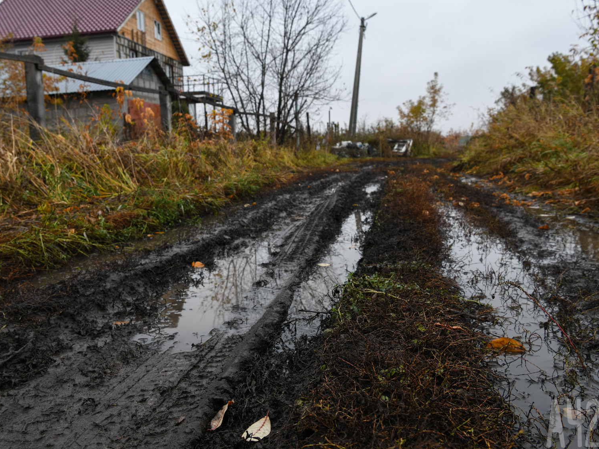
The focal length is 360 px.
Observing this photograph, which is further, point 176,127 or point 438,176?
point 438,176

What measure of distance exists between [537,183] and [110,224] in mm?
6451

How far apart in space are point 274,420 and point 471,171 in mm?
10255

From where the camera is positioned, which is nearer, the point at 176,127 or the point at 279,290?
the point at 279,290

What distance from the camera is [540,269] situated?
8.57 ft

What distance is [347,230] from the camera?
3.84 meters

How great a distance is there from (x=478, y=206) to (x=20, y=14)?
90.2ft

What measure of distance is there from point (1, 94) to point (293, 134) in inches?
328

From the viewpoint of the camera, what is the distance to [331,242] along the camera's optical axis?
133 inches

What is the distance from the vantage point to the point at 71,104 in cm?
1096

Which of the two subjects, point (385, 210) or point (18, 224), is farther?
point (385, 210)

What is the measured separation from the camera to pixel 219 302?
2.17 meters

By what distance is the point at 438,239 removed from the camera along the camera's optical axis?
3.02 meters

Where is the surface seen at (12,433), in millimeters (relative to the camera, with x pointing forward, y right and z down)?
(1131, -926, 674)

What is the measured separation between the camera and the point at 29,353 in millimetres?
1542

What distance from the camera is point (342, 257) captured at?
9.72 ft

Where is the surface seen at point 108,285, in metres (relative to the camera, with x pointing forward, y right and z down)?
(2.25, -1.21, 0.38)

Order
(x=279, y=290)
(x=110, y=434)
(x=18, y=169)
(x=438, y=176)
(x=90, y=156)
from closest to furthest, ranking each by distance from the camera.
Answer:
(x=110, y=434), (x=279, y=290), (x=18, y=169), (x=90, y=156), (x=438, y=176)

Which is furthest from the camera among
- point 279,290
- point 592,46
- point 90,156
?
point 592,46

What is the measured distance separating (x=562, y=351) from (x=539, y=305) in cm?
39

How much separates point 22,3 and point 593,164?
2949 cm

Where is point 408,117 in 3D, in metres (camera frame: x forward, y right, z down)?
(24.68, 7.18, -7.17)

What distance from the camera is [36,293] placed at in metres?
2.08
